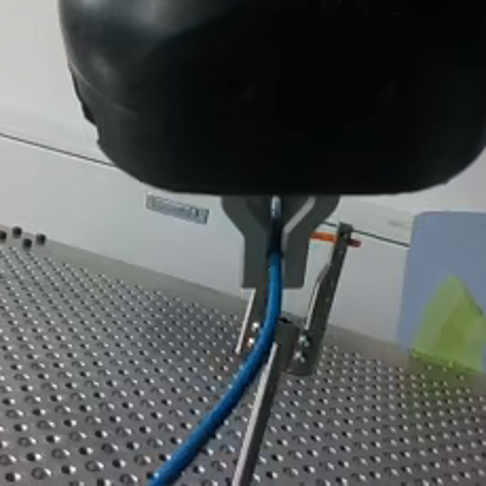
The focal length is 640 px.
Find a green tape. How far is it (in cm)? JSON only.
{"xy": [457, 332], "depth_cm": 65.8}
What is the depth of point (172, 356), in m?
0.499
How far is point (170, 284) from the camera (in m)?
0.672
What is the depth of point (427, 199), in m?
1.212
